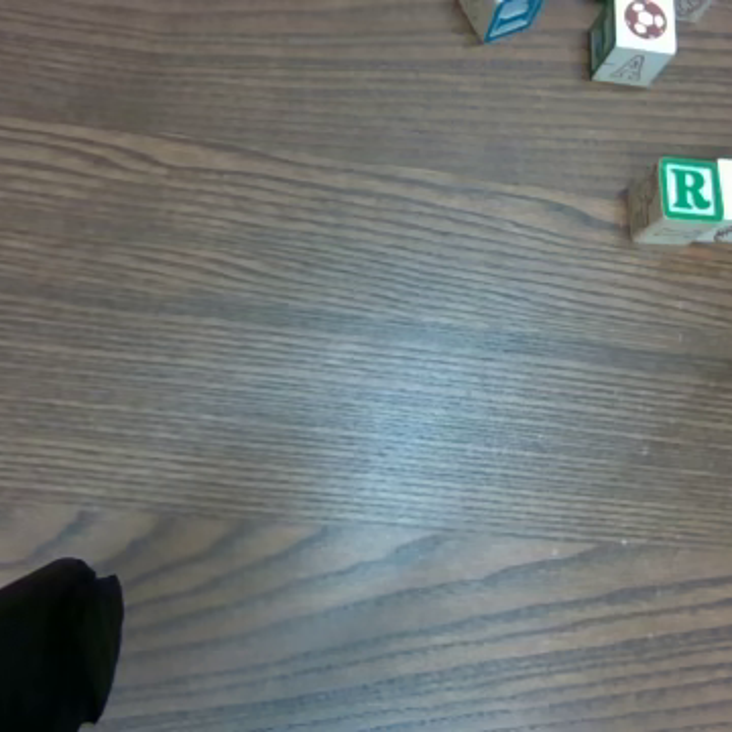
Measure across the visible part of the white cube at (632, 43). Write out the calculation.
True size ~ 4.0 cm
Endpoints: (590, 43), (676, 43)
Size in the image = 676 - 590 = 86 px
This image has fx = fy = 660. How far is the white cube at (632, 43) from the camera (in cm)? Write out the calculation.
Depth = focal length * true size / size in the image = 660 * 4.0 / 86 = 30.7 cm
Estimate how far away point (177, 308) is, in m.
0.28
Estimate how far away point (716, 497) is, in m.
0.30
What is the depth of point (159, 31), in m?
0.30
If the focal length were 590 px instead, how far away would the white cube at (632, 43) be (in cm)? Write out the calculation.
Depth = focal length * true size / size in the image = 590 * 4.0 / 86 = 27.4 cm
